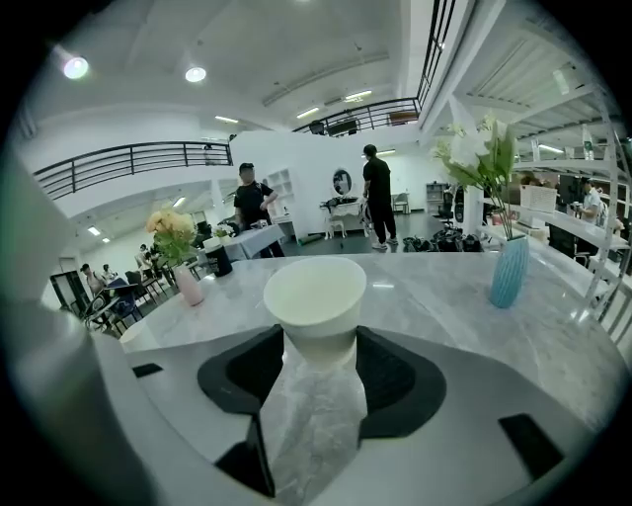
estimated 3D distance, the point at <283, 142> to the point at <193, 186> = 2947mm
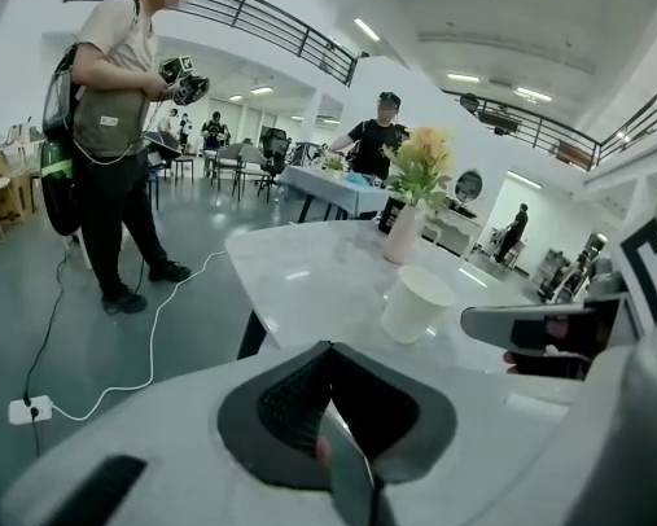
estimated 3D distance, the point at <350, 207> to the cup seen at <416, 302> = 1136mm
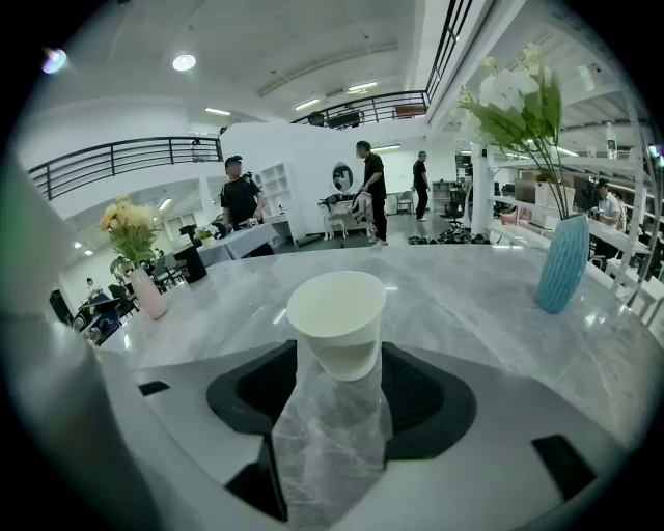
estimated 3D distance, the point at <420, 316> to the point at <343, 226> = 3161mm
